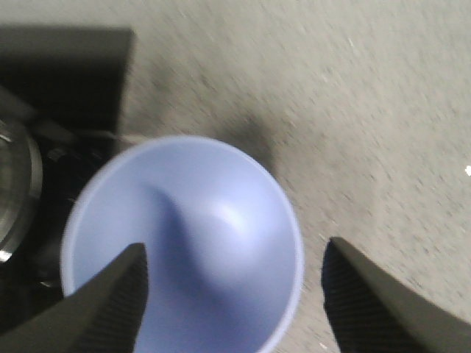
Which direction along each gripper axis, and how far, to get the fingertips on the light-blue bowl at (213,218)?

left 1.8 centimetres, down 6.6 centimetres and forward 15.4 centimetres

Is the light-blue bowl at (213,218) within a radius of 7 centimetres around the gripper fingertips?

nope

